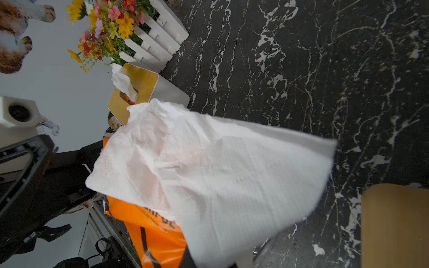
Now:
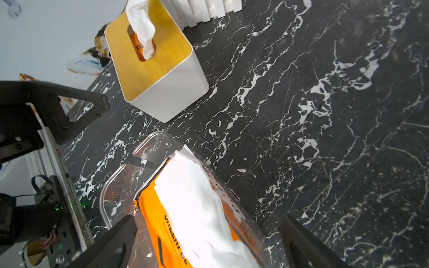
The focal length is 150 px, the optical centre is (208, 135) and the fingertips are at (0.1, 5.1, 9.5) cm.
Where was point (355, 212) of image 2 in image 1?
[342, 102]
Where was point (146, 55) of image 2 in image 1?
[132, 98]
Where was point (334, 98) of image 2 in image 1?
[277, 37]
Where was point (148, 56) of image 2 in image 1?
[135, 98]
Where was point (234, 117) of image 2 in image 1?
[215, 103]
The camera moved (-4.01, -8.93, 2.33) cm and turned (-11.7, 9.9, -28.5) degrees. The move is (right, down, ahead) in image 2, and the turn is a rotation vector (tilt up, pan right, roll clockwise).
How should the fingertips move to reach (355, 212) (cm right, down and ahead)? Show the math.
Same point in image 1: (342, 102)
Lens distortion: small, but non-square pixels can throw off triangulation
Depth by eye: about 18.5 cm
Right of the camera: about 18.2 cm
Down from the camera: about 8.8 cm
From the fingertips = (right, down, depth) - fingertips = (18.2, 8.8, 18.5) - (0.1, 5.1, 9.5) = (18.1, 3.7, 9.0) cm
Is that point where the fingertips would close? no
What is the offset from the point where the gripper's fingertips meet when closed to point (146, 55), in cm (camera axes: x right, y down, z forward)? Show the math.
Same point in image 1: (132, 98)
Lens distortion: small
Without the rotation = (132, 98) rotated by (11.7, -9.9, 28.5) degrees = (129, 11)
Shift in y = 11 - 55 = -44 px
Pixels from centre = 11 - 135 = -124 px
Depth = (focal length * move down - pixels from centre * move ahead) / shift = (150 * (-8.93) - (-124) * 2.33) / (-44) = (-1339.5 - (-288.92)) / (-44) = -1050.58 / (-44) = 23.9 cm
Right of the camera: about -9.8 cm
Down from the camera: about -12.0 cm
From the fingertips = (right, down, depth) - fingertips = (-9.8, -12.0, 23.9) - (0.1, 5.1, 9.5) = (-9.9, -17.1, 14.4) cm
Is that point where the fingertips would close? no
